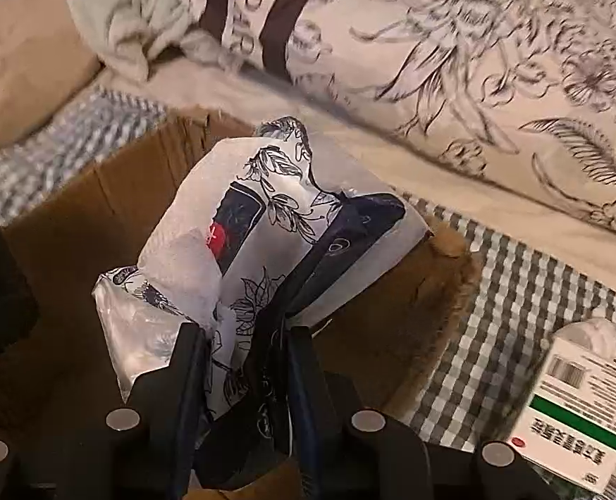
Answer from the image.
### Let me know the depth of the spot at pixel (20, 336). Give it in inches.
Approximately 5.8in.

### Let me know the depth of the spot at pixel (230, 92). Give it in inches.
Approximately 22.9in.

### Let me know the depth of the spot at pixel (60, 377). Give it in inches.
Approximately 11.9in.

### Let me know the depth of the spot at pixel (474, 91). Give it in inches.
Approximately 15.6in.

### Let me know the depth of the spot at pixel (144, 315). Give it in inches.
Approximately 5.2in.

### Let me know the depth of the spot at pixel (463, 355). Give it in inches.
Approximately 13.2in.

